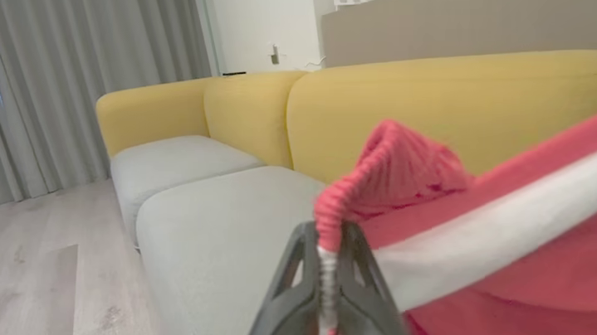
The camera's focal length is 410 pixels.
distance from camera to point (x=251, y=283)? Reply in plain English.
The z-distance from the camera to point (x=251, y=283) is 0.70 m.
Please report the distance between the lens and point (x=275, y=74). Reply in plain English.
From the look of it, point (x=275, y=74) is 1.78 m from the camera.
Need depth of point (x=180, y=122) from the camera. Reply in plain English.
Point (x=180, y=122) is at a depth of 2.59 m.
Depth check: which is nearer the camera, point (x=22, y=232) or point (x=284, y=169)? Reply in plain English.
Comparing how far point (x=22, y=232) and point (x=284, y=169) are from the camera, the nearer is point (x=284, y=169).
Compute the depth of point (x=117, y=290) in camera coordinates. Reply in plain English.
The depth of point (x=117, y=290) is 1.50 m.
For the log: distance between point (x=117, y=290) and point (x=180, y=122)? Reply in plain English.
The estimated distance from point (x=180, y=122) to point (x=117, y=290) is 1.31 m.
